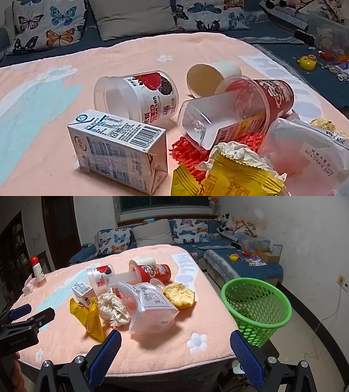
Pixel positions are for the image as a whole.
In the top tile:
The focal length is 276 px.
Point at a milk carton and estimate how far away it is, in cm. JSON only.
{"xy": [118, 149], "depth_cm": 27.4}
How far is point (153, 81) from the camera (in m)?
0.356
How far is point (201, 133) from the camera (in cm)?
30.5
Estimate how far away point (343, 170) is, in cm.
20.7
